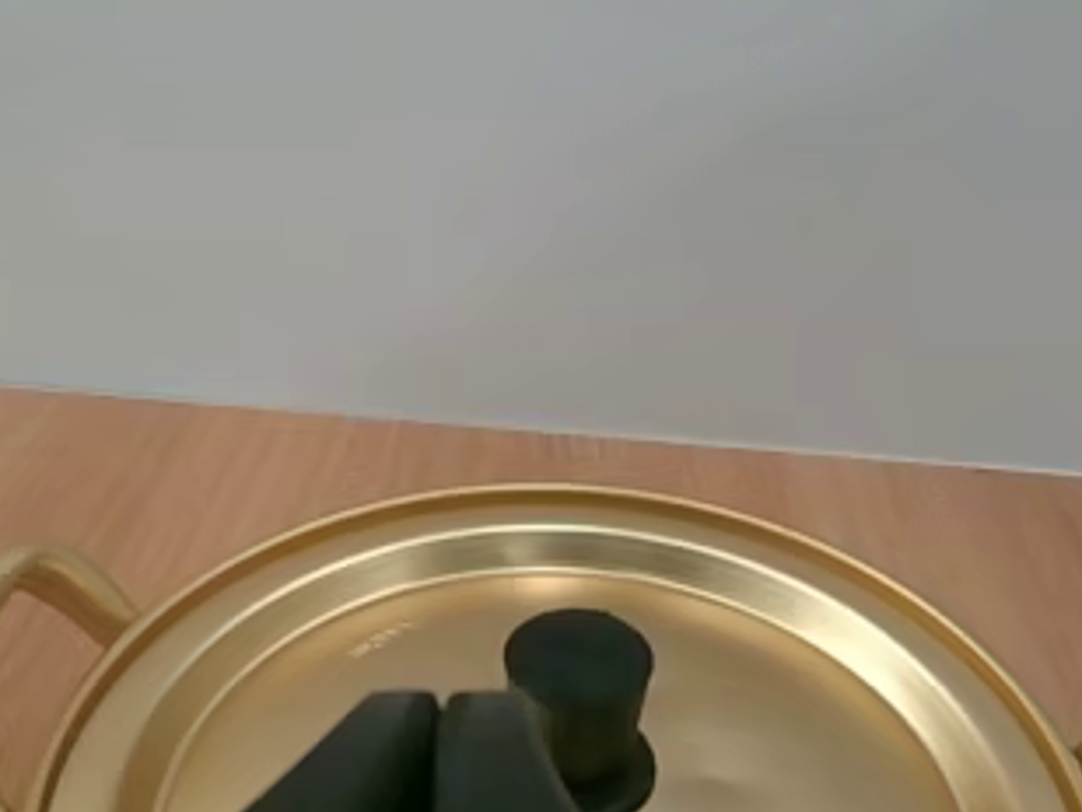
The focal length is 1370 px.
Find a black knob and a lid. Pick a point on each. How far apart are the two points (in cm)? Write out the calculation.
Black knob: pixel (579, 680), depth ≈ 21.4 cm
Lid: pixel (852, 792), depth ≈ 22.9 cm
Offset across the image ≈ 5.1 cm
Depth offset = 22.9 − 21.4 = 1.5 cm
Straight-line distance = √(offset across the image² + depth offset²) = √(5.1² + 1.5²) = 5.3 cm
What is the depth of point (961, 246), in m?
0.41
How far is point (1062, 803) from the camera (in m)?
0.22
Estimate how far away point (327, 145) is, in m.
0.40
